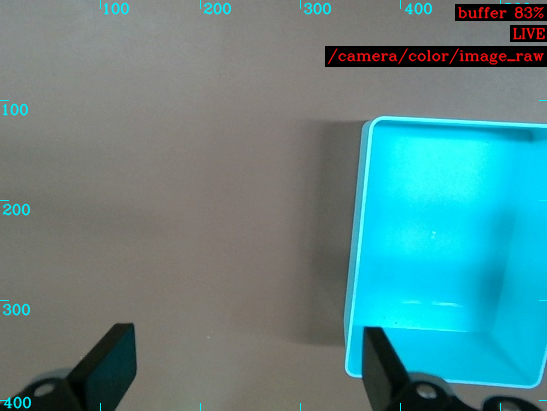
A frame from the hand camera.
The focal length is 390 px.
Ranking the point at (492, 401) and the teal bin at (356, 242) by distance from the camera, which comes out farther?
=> the teal bin at (356, 242)
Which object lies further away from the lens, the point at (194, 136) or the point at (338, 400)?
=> the point at (338, 400)
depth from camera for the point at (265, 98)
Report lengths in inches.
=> around 19.5 in
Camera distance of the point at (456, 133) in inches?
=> around 19.4 in
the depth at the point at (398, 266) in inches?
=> around 21.4 in
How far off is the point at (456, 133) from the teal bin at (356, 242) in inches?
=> around 7.9 in
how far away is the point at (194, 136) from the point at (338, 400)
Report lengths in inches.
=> around 18.0 in
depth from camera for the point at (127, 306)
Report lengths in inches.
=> around 23.0 in
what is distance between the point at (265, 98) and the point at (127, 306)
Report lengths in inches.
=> around 14.5 in
